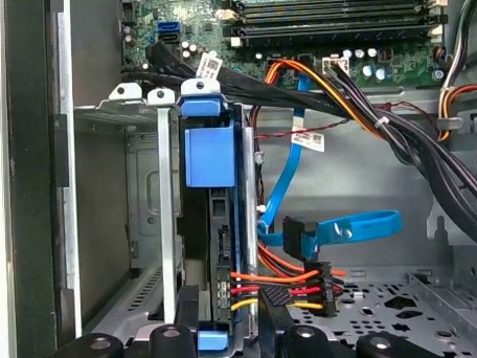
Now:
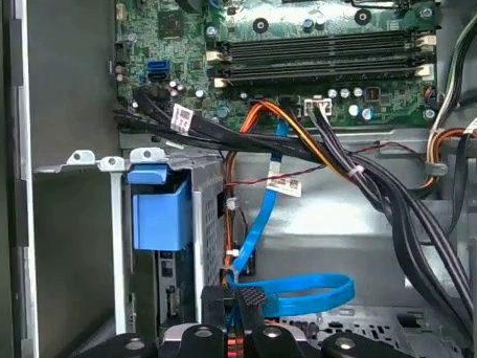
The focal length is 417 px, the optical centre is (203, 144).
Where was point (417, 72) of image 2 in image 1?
[431, 31]
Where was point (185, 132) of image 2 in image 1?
hidden
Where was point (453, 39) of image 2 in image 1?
[458, 3]
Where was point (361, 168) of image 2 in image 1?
[386, 119]
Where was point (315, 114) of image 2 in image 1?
[335, 71]
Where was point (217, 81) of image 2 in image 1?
[233, 40]
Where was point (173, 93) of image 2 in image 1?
[185, 54]
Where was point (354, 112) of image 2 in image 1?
[367, 72]
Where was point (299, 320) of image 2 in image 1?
hidden
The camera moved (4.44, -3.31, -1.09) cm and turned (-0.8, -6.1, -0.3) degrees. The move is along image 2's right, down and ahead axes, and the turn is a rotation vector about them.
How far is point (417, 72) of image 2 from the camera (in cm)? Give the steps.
In image 1: (431, 31)
Lens distortion: small
With the camera's turn undone = (431, 31) rotated by (0.8, 6.1, 0.3) degrees = (494, 18)
Disparity in x = 494 - 417 = 77 px
Pixels from centre = 494 - 203 = 291 px
Depth = (focal length × move right - pixels from centre × move ahead) / disparity = (417 × 4.44 - 291 × (-1.09)) / 77 = (1851.48 - (-317.19)) / 77 = 2168.67 / 77 = 28.2 cm
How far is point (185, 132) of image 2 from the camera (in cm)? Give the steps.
In image 1: hidden, so can't triangulate
Depth by eye ≈ 26.8 cm
